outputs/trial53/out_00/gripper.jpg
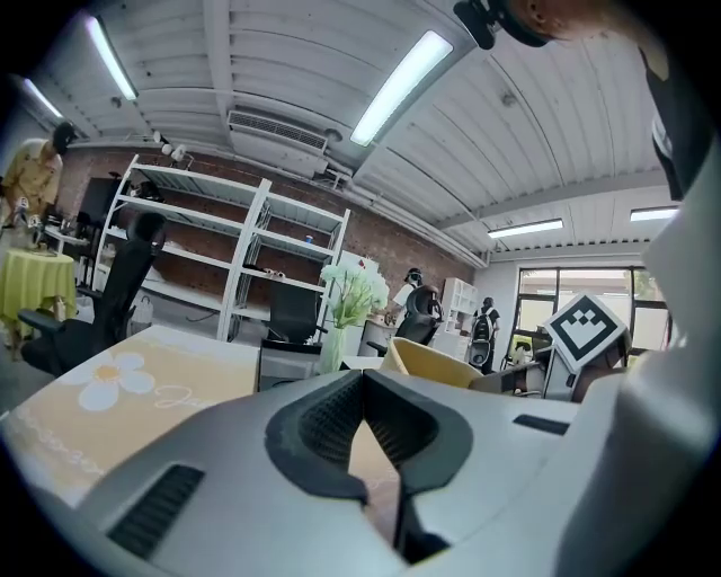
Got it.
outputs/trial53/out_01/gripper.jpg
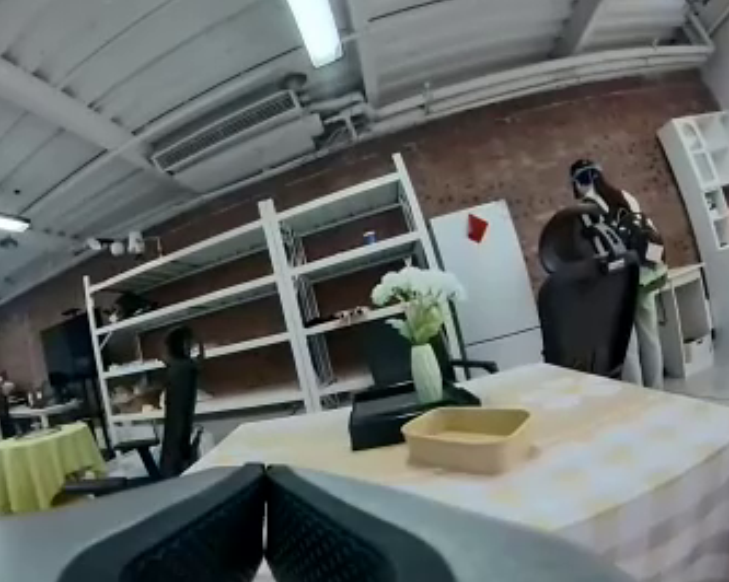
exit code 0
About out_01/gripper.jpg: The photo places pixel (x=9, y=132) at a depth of 1.39 metres.
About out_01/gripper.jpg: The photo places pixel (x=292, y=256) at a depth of 2.77 metres.
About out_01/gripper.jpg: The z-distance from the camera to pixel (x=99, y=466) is 1.35 metres.
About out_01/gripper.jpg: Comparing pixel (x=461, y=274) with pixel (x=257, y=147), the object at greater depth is pixel (x=257, y=147).
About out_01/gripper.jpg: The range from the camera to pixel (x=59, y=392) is 2.80 metres.
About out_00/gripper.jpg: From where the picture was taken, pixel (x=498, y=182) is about 1.66 metres away.
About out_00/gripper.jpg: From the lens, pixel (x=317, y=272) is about 2.41 metres away.
